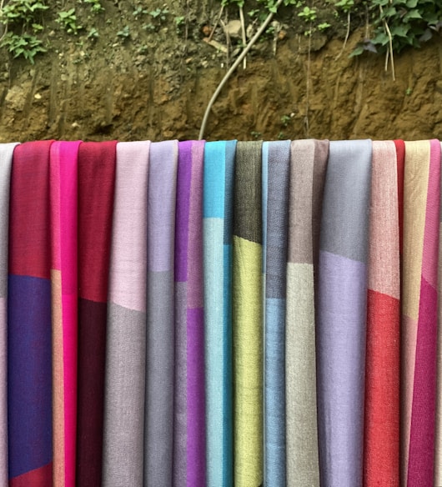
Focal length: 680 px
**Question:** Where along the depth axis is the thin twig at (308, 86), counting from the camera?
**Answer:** 162.0 cm

